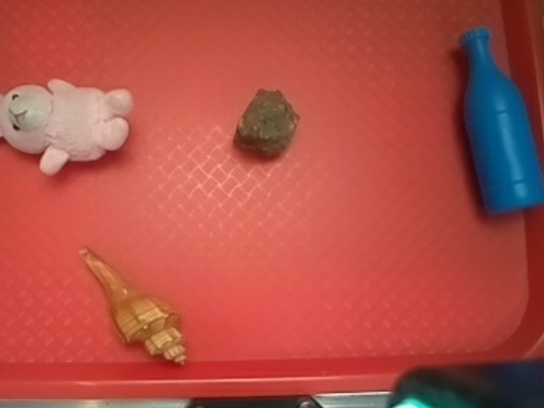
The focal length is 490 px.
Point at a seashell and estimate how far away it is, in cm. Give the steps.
Pixel: (139, 311)
Edge pixels: (116, 329), (141, 294)
Apparent size = √((141 - 116)² + (329 - 294)²) = 43 px
Physical size ≈ 2.3 cm
Distance = focal length × physical size / apparent size = 490 × 2.3 / 43 = 26.2 cm
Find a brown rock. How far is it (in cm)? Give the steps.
Pixel: (268, 124)
Edge pixels: (253, 154), (283, 94)
Apparent size = √((283 - 253)² + (154 - 94)²) = 67 px
Physical size ≈ 3.6 cm
Distance = focal length × physical size / apparent size = 490 × 3.6 / 67 = 26.3 cm
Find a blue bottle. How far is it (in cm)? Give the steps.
Pixel: (501, 127)
Edge pixels: (464, 127), (526, 113)
Apparent size = √((526 - 464)² + (127 - 113)²) = 64 px
Physical size ≈ 3.5 cm
Distance = focal length × physical size / apparent size = 490 × 3.5 / 64 = 26.8 cm
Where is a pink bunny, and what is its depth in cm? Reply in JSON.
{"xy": [46, 121], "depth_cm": 25.5}
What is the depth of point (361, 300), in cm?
28.5
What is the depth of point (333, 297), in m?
0.285
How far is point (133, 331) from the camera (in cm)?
25.9
